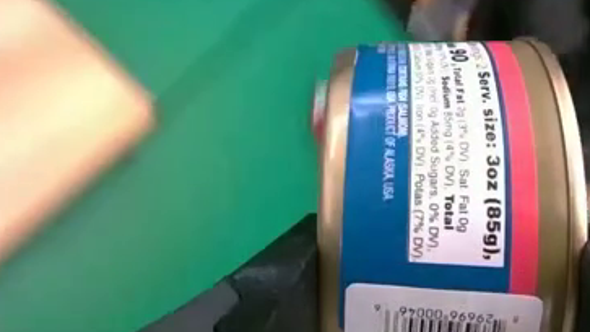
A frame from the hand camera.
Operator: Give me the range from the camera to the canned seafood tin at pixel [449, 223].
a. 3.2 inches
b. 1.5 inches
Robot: a
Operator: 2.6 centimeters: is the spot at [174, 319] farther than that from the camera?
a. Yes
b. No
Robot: a
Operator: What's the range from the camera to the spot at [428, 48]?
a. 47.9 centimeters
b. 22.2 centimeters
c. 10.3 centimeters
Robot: c
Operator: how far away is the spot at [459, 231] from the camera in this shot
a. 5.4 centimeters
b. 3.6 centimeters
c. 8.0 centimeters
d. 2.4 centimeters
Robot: c
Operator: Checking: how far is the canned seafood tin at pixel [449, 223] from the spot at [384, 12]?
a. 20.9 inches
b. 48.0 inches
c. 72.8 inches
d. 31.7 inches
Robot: a
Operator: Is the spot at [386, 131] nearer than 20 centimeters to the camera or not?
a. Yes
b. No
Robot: a
